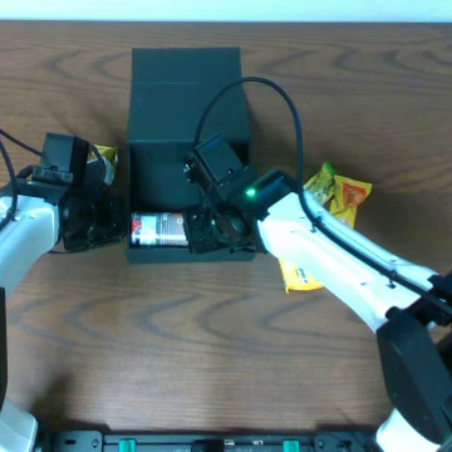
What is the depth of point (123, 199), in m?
0.812
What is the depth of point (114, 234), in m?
0.801
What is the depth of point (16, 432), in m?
0.635
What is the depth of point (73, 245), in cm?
82.8
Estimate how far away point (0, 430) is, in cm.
58.1
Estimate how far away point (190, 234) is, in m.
0.760
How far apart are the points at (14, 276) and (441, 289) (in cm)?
37.9
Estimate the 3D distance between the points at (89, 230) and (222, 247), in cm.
18.1
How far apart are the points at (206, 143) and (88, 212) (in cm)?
20.4
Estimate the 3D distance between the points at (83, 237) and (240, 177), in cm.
25.2
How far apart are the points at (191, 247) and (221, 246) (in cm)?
4.2
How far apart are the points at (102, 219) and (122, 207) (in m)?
0.033
